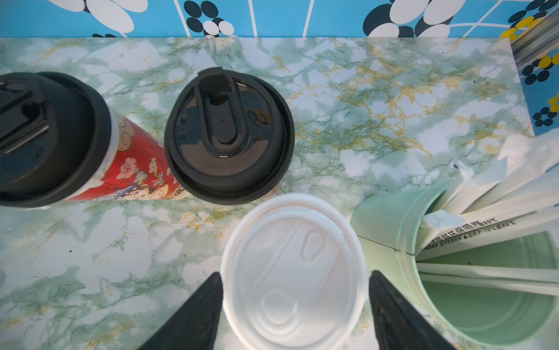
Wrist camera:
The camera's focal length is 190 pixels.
Should a stitched panorama frame go on the left or right edge to reveal more space on the side of the gripper opposite the green straw cup at pixel (495, 317)? Answer in JSON. -> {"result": "left"}
Viewing this photo on a small screen that starts at the top and scrolls down, which of the green straw cup at pixel (495, 317) or the black-lidded cup at pixel (230, 131) comes into view first? Answer in JSON. -> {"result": "the black-lidded cup"}
Tap the green straw cup at pixel (495, 317) on its left side, camera view. Does the green straw cup at pixel (495, 317) end up farther or closer, relative to the black-lidded cup at pixel (230, 131)? Answer in JSON. -> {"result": "farther"}
